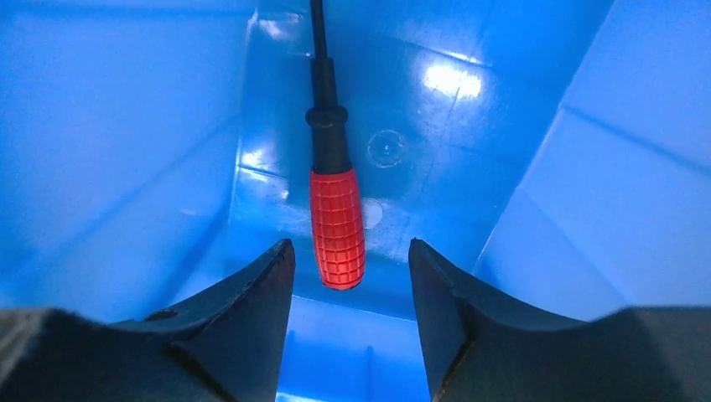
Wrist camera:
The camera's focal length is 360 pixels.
[request] what is distance of the screwdriver at (337, 226) to the camera
Reply in plain English.
[reply] Along the camera's viewing axis, the screwdriver at (337, 226) is 15.8 cm out.
[request] By how much, and which way, is the screwdriver at (337, 226) off to the side of the gripper? Reply in plain English.
[reply] The left/right gap between the gripper fingers and the screwdriver at (337, 226) measures 0.7 cm to the left.
